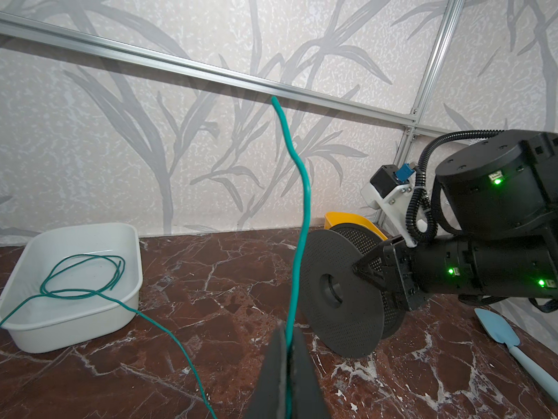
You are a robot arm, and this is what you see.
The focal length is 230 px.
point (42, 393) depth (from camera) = 12in.
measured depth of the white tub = 13in.
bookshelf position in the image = No bookshelf in view.
